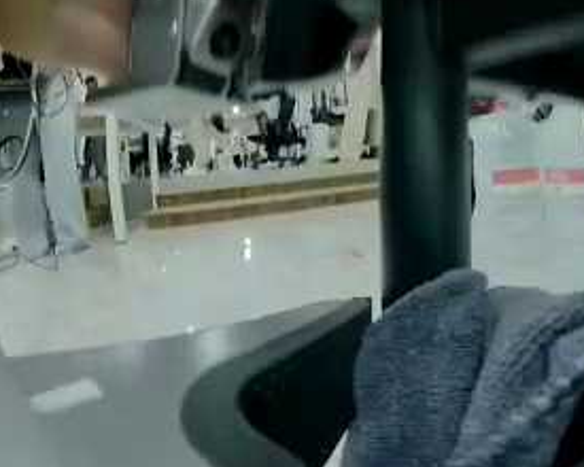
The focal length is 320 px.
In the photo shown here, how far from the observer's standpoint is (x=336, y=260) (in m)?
1.150

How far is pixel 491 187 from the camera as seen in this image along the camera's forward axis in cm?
99.9

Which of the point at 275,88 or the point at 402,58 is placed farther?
the point at 275,88

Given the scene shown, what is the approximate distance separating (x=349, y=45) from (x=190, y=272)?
3.886 ft

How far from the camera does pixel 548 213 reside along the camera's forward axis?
868mm

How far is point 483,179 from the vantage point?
102.3 centimetres

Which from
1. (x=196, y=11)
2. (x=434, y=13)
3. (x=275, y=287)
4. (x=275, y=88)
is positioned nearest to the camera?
(x=434, y=13)

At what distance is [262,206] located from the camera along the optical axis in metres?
2.350

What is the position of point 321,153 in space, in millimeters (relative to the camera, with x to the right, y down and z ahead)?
(345, -1003, 4102)

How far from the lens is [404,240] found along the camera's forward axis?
91mm

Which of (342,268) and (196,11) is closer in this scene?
(196,11)

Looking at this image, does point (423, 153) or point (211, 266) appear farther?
point (211, 266)

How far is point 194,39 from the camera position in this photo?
0.117 metres

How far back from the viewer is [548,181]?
818mm

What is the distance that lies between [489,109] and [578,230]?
573 mm

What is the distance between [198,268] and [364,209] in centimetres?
118.8

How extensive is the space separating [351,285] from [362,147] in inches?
104.07

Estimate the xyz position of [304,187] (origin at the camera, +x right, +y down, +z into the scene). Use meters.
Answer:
(0.089, -0.345, 2.537)

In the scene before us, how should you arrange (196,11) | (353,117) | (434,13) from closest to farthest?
(434,13) < (196,11) < (353,117)

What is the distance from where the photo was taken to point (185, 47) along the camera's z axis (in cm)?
11.8

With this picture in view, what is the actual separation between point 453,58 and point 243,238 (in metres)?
1.641

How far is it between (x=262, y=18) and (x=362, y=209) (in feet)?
6.702

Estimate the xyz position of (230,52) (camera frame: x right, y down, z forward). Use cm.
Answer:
(-3.2, -7.6, 13.3)
